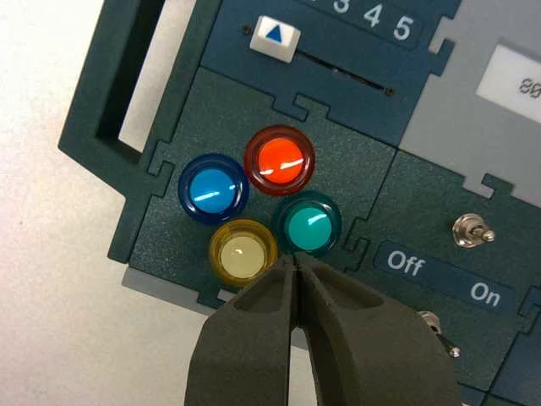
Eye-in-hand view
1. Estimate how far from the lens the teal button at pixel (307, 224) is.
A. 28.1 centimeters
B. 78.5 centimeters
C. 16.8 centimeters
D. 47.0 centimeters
C.
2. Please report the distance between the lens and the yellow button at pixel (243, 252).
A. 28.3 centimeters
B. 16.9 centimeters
B.
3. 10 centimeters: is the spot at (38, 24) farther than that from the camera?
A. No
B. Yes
B.
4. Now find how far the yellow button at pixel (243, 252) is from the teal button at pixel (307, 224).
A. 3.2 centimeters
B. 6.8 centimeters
A.
